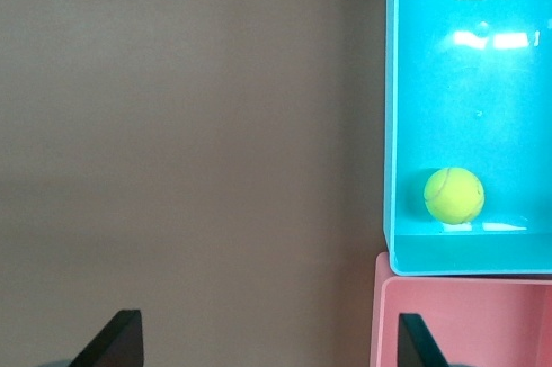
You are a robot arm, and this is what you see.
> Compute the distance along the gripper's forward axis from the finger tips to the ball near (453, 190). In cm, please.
32.0 centimetres
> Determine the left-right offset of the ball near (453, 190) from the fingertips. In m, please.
0.181 metres right
